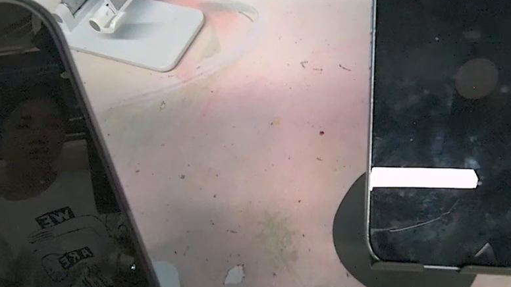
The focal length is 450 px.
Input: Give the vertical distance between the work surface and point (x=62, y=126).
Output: Its height is 145 mm.
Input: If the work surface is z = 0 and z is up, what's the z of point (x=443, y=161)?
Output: It's 78 mm up.
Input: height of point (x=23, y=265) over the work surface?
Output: It's 115 mm up.
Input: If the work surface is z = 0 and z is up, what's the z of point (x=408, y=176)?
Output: Its height is 75 mm.
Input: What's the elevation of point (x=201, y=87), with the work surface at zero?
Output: It's 0 mm up.
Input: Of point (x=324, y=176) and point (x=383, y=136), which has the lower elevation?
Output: It's point (x=324, y=176).
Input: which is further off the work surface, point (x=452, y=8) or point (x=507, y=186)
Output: It's point (x=452, y=8).
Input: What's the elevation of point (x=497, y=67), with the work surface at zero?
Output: Its height is 99 mm.
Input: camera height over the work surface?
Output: It's 238 mm up.
